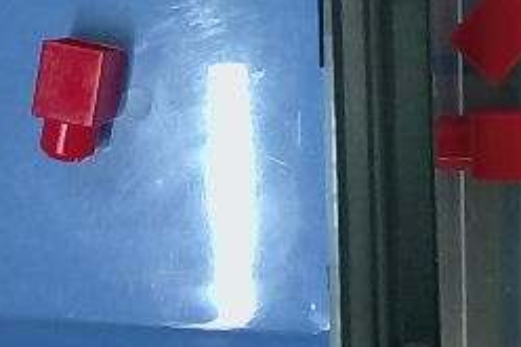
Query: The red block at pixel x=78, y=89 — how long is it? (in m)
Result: 0.06 m.
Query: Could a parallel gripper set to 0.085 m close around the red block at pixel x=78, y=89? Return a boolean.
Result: True
